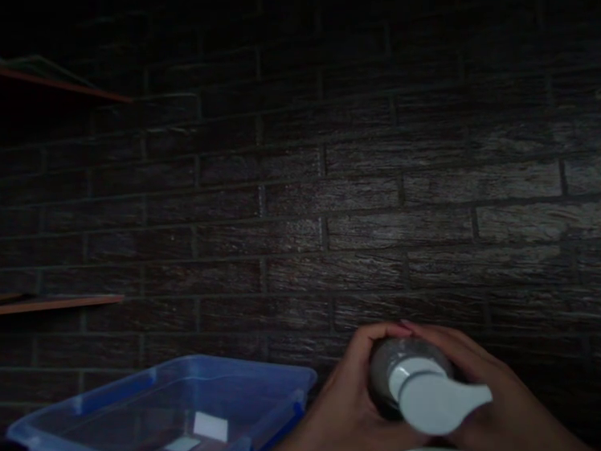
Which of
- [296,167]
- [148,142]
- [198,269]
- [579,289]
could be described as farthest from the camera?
[148,142]

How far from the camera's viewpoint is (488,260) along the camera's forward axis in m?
0.410

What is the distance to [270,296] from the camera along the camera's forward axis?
23.18 inches

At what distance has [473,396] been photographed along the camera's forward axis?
4.39 inches

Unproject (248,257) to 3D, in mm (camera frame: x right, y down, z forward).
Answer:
(-110, 96, 626)

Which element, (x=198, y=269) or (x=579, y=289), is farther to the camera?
(x=198, y=269)

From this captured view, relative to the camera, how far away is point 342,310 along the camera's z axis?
51.4 centimetres

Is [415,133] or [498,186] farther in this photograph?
[415,133]

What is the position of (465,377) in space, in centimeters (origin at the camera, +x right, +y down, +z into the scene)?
(12.7, 16.0, 16.4)

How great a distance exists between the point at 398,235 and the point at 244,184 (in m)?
0.389

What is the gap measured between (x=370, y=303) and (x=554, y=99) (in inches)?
25.43

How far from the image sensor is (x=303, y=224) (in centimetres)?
58.1

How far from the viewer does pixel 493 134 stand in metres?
0.436

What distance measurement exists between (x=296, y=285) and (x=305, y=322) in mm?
107

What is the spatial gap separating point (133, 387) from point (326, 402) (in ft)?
1.697

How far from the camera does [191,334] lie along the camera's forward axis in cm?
65.7

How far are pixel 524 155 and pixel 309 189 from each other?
44.7 cm

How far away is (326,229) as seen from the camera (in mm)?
559

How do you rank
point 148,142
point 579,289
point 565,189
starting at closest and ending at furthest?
1. point 579,289
2. point 565,189
3. point 148,142

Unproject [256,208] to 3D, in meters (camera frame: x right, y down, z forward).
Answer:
(-0.092, -0.050, 0.634)

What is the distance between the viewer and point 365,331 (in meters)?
0.209

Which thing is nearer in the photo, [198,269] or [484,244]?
[484,244]

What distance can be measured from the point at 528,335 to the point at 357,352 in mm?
417
